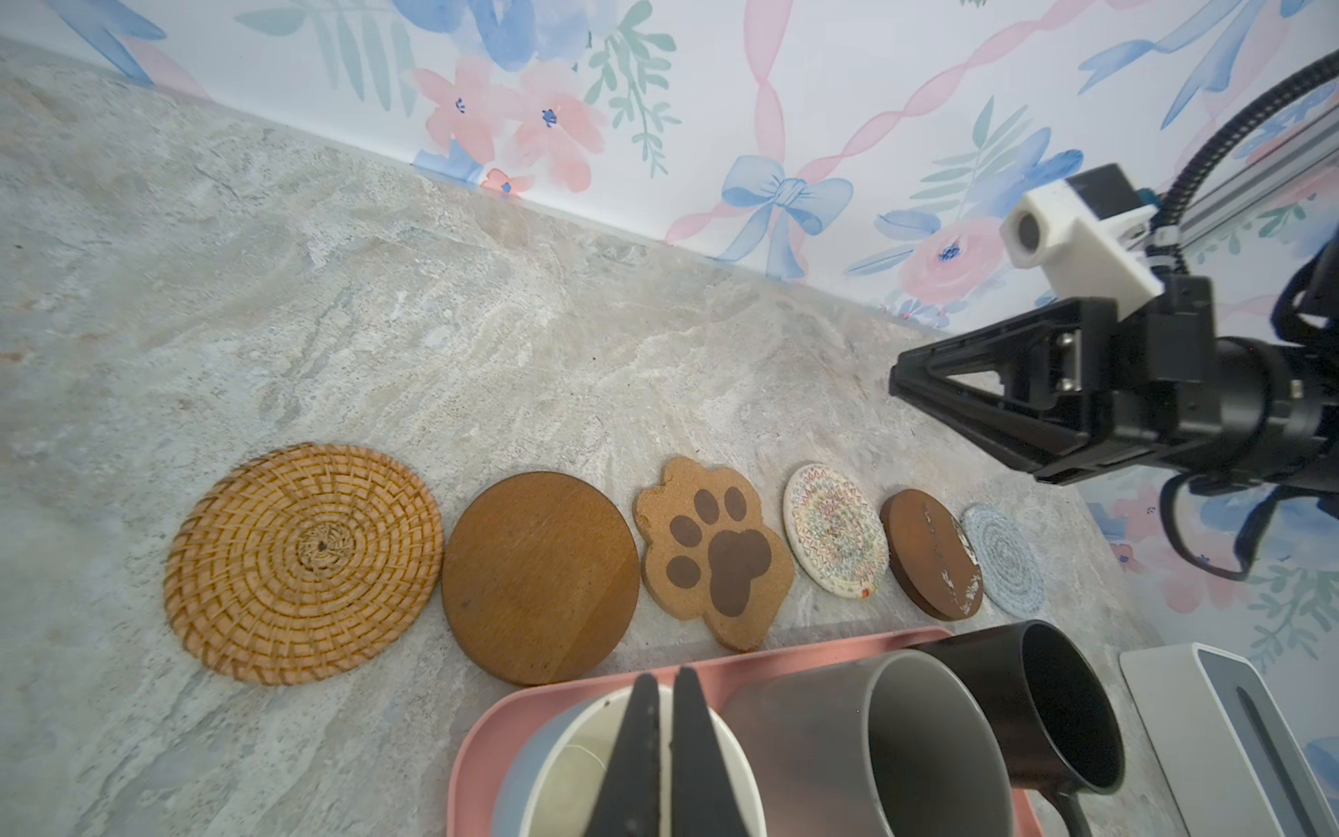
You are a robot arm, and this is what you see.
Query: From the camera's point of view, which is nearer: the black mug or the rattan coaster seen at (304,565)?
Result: rattan coaster
